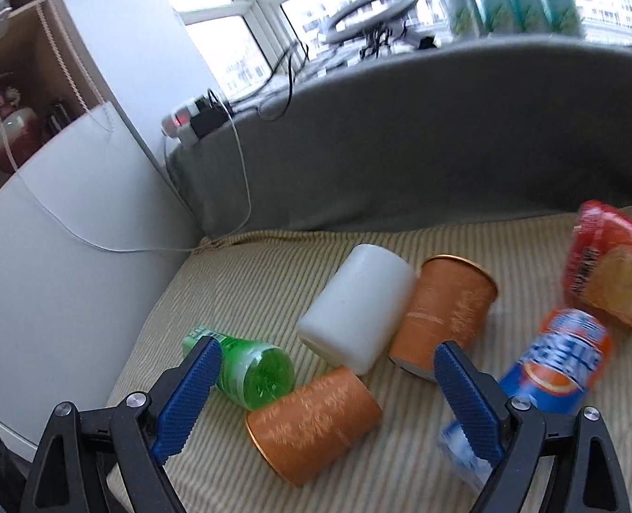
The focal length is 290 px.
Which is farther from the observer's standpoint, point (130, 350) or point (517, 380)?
point (130, 350)

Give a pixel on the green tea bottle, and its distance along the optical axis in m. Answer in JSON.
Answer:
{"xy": [249, 369], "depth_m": 0.221}

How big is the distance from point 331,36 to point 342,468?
68.9cm

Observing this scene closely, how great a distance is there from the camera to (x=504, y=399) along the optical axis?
64 mm

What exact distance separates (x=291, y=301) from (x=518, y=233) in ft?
0.93

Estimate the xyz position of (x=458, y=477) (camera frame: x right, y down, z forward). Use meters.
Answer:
(0.099, 0.155, 0.138)

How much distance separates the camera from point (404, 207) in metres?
0.37

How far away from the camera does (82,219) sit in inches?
15.49

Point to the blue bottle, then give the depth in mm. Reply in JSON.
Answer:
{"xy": [551, 364], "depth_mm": 118}

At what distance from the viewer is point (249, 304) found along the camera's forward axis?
378mm

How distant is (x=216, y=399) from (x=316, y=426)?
170mm

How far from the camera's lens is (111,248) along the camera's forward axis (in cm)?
44.7

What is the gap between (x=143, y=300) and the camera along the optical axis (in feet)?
1.63

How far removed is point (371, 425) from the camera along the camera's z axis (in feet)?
0.59

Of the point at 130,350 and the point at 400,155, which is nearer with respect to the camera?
the point at 400,155

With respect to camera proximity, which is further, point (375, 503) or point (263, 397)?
point (263, 397)

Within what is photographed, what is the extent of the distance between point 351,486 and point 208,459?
0.15m

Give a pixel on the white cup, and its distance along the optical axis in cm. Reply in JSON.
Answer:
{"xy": [358, 307], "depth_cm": 21.6}

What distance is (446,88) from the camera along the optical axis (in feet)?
0.81

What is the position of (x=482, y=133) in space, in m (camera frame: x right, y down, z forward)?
(0.186, -0.141, 0.264)
